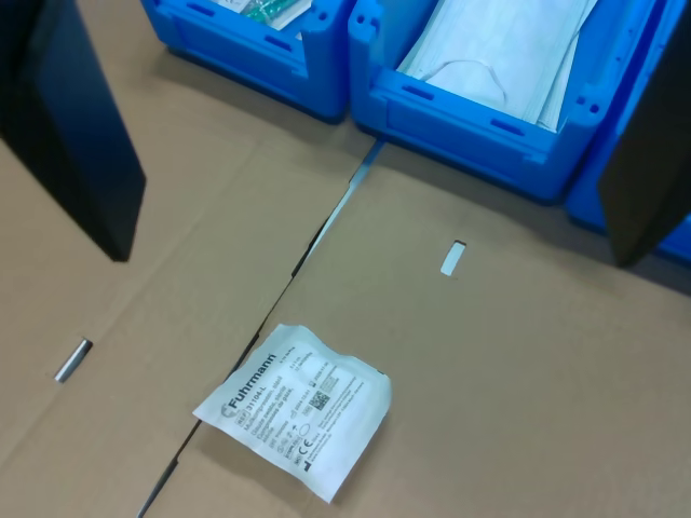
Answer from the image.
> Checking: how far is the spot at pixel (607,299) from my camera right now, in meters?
0.417 m
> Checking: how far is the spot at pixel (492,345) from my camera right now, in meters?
0.397 m
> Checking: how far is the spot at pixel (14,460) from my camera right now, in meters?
0.351 m
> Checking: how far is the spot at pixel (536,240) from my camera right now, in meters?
0.437 m
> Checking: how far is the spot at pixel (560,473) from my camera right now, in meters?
0.361 m
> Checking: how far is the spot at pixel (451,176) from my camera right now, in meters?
0.461 m
